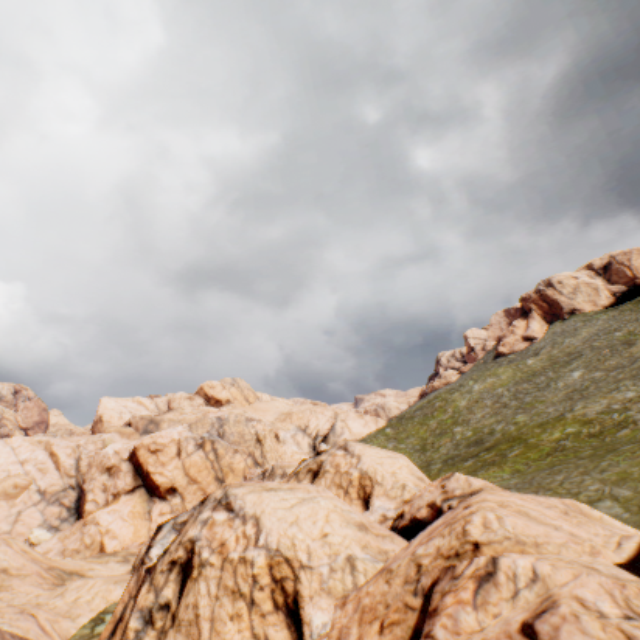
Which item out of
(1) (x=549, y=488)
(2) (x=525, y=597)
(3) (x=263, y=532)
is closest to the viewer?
(2) (x=525, y=597)

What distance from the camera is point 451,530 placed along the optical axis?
15026 millimetres

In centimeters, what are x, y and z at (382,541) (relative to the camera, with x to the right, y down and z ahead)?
(221, 842, 2022)

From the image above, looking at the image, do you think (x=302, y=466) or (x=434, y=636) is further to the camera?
(x=302, y=466)

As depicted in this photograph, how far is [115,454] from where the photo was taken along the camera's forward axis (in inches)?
2844

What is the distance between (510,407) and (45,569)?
62.1 m

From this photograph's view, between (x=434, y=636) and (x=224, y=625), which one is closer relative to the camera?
(x=434, y=636)

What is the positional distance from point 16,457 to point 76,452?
9.06 meters

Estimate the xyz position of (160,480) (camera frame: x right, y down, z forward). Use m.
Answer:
(-22.21, 21.95, 68.03)

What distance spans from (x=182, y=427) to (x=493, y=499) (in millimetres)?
63521

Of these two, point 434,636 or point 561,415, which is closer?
point 434,636

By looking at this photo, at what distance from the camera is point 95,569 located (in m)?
38.2

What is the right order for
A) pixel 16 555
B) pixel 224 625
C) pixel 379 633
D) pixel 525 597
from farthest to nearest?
1. pixel 16 555
2. pixel 224 625
3. pixel 379 633
4. pixel 525 597

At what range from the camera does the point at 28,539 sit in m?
66.7

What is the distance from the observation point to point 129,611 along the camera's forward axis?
20.3m

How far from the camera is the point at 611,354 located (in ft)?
258

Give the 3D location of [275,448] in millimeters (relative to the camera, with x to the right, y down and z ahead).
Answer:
(-7645, 20189, 80284)

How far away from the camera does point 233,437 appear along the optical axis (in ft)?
247

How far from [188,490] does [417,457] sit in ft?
103

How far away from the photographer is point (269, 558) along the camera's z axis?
59.3 feet

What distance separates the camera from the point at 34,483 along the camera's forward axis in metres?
73.1

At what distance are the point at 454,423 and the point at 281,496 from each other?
60664 mm

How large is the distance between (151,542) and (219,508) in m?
5.46
